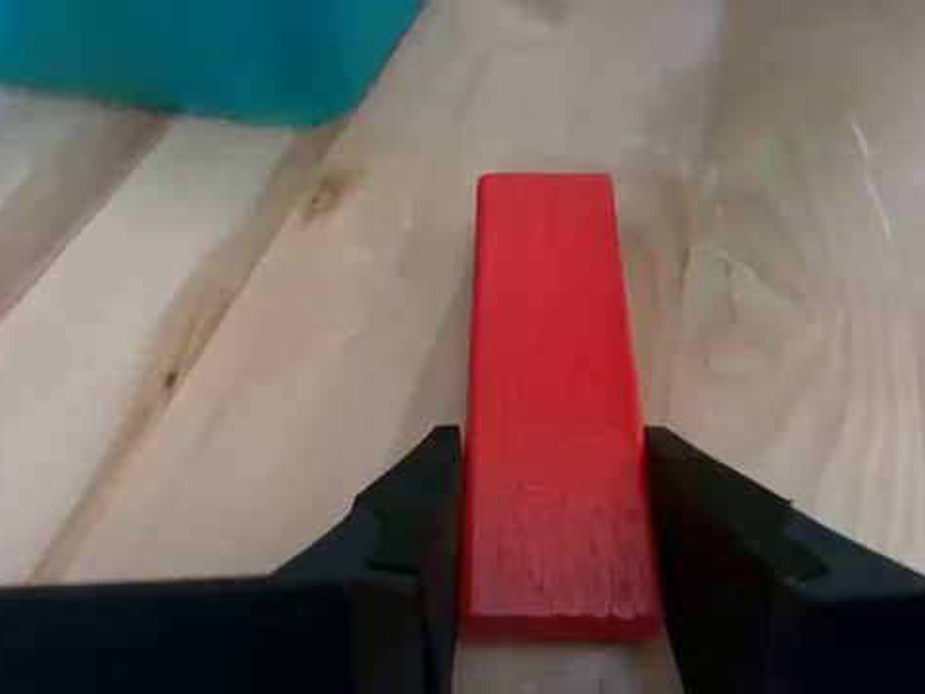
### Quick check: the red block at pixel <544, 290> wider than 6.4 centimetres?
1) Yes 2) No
2)

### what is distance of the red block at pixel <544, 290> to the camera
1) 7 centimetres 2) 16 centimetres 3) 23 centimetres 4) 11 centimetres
4)

